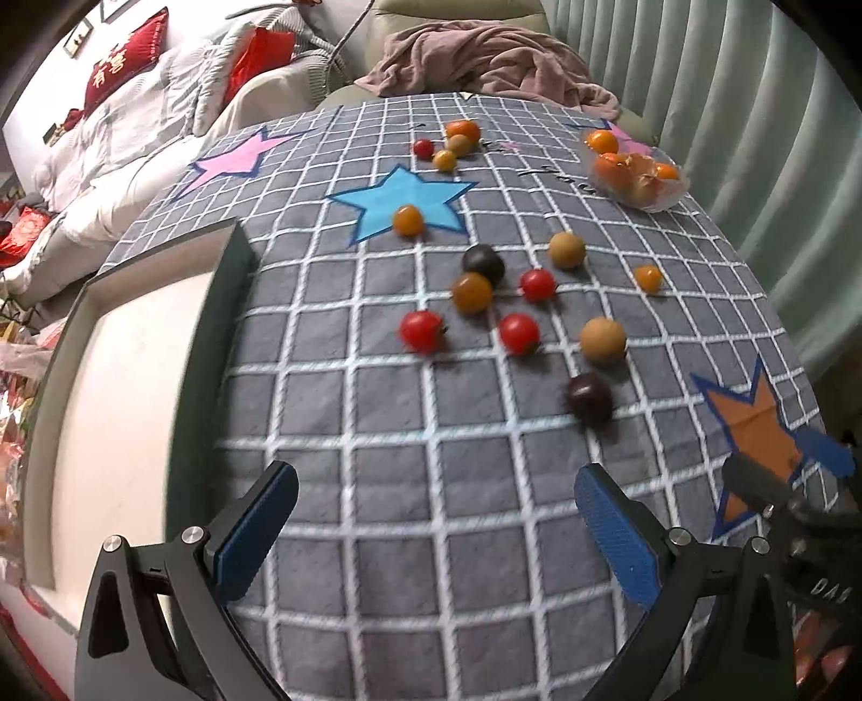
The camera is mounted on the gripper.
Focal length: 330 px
The width of the red tomato seen at (519, 329) is 2.0 cm.
Between the tan round fruit seen at (603, 339) and the dark fruit seen at (480, 259), the one more in the foreground is the tan round fruit.
